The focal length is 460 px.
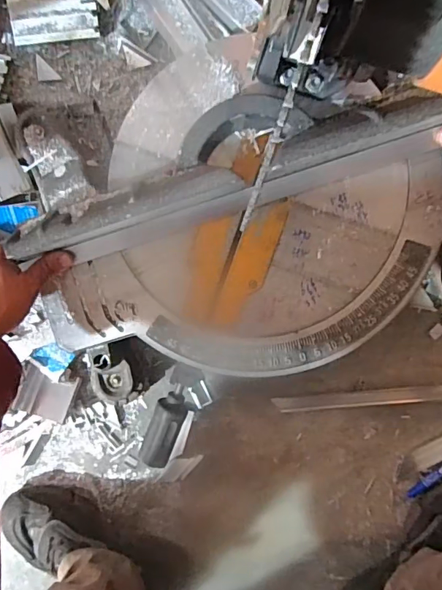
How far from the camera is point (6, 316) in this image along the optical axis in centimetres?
40.2

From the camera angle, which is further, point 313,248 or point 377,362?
point 377,362

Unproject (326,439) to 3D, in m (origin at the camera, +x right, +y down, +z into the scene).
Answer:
(0.140, 0.193, 0.622)

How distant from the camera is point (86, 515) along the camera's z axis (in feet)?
2.043

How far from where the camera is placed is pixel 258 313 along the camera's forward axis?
47.6 cm

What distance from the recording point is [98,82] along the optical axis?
583 mm

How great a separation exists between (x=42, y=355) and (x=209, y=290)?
25.9 cm

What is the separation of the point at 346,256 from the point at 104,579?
0.433 metres

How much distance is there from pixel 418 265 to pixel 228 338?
20.0 centimetres

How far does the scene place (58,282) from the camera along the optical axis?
480 mm

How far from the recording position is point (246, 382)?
62.1 cm

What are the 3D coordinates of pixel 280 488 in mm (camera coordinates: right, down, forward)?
(81, 267, 632)

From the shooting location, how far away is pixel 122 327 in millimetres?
479

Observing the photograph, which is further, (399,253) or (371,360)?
(371,360)

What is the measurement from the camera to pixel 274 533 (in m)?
0.635

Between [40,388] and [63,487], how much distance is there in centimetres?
15.5

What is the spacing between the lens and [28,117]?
1.725 ft

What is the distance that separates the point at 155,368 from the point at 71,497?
0.220 metres

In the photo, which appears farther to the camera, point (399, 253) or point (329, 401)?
point (329, 401)

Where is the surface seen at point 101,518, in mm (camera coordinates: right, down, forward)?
(-169, 318, 633)

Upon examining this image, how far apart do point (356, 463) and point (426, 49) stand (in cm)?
53.6
